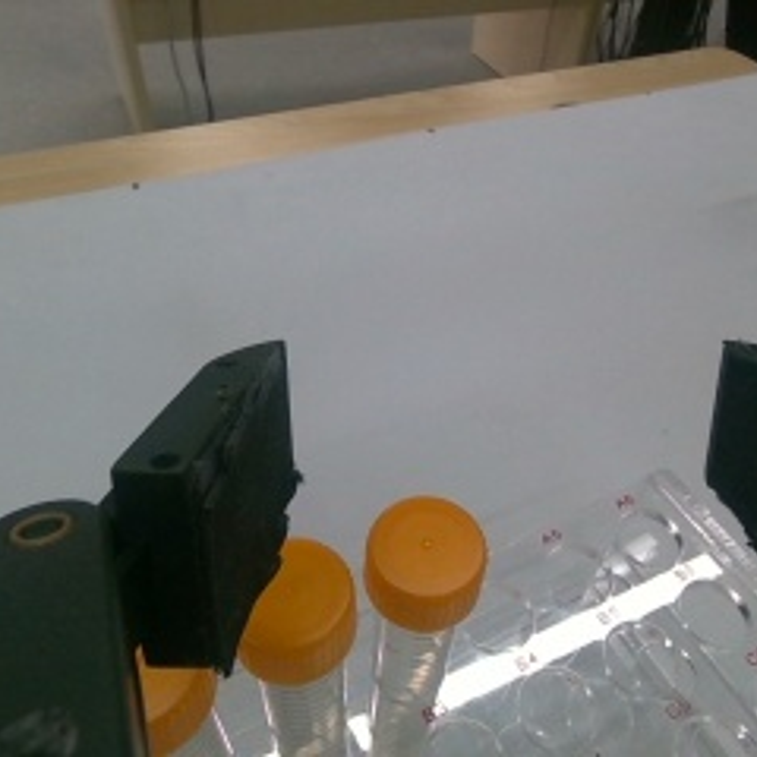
Prompt: What width must the gripper clear to close on the orange cap located at (424,569)?
Response: 1.9 centimetres

Prompt: Give me the depth of the orange cap located at (424,569).
Response: 11.3 centimetres

